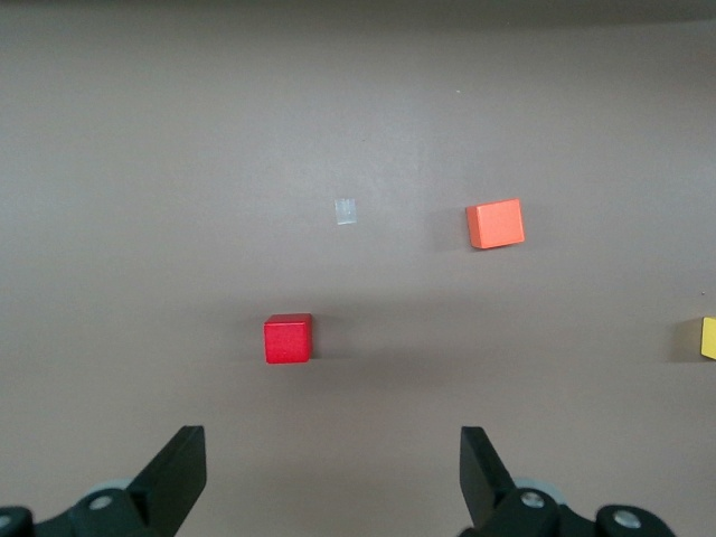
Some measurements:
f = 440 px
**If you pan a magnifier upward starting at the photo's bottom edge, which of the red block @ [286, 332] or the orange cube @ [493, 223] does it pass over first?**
The red block

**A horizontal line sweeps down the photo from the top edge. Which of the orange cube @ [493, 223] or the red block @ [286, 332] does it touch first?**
The orange cube

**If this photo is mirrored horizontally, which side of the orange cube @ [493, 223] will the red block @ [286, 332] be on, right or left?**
Right

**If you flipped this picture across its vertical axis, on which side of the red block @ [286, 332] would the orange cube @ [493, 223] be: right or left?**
Left

